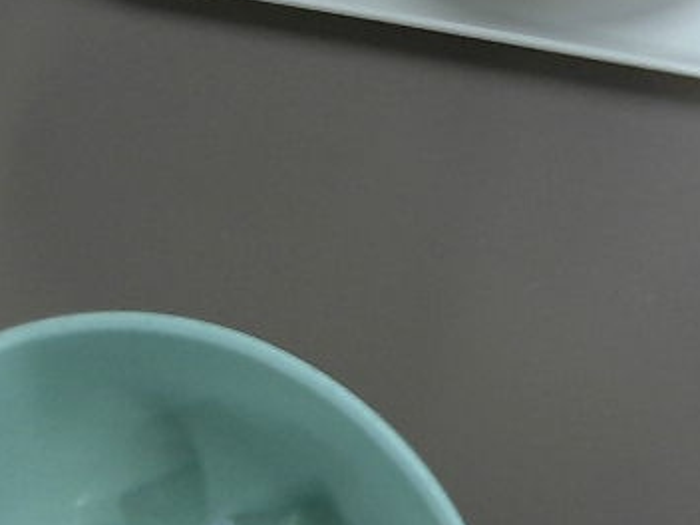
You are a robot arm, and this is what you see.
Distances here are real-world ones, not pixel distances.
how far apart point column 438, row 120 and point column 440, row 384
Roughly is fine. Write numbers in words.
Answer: four inches
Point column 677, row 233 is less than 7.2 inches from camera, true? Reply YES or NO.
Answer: NO
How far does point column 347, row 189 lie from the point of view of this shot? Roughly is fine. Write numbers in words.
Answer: thirteen inches
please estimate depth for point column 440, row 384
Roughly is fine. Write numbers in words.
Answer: thirteen inches
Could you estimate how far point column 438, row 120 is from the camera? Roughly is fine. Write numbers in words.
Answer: thirteen inches
